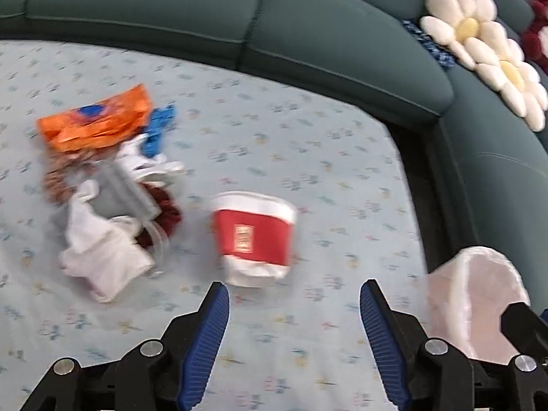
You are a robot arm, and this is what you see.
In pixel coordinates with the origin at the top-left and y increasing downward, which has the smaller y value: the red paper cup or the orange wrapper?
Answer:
the orange wrapper
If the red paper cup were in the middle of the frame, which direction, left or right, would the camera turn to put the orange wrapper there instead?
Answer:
left
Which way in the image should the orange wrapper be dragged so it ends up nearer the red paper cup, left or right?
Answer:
right
